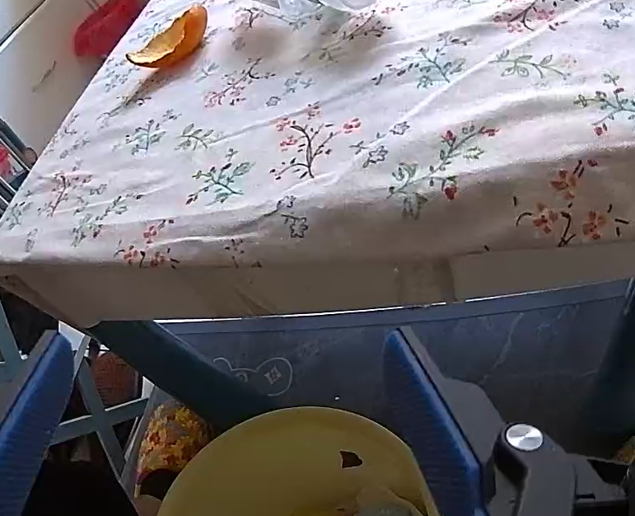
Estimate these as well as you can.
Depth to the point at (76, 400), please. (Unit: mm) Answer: 608mm
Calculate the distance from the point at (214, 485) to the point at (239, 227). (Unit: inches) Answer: 10in
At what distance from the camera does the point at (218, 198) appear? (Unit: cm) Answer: 25cm
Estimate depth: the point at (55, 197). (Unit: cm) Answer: 33cm
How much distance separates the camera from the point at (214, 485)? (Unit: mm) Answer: 376mm
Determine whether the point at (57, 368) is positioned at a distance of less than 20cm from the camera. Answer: Yes
